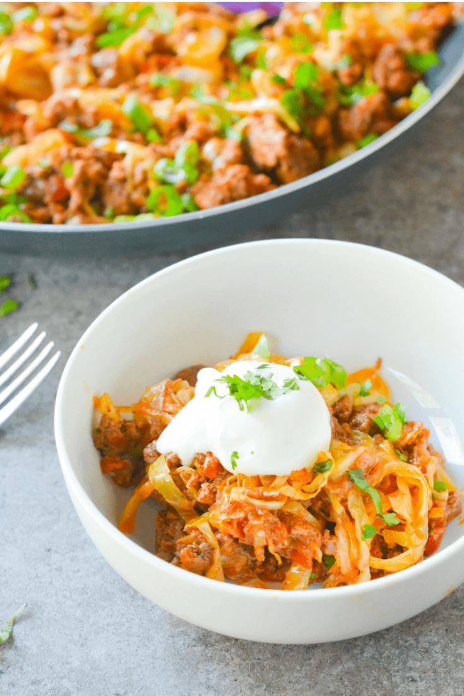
3D distance between the chopped cilantro at (372, 494) and the dollop of sour cream at (252, 428) ... 4.6 cm
farther target (point (294, 255), point (383, 471)) ... point (294, 255)
the chopped cilantro at (372, 494) depth value ... 33.8 cm
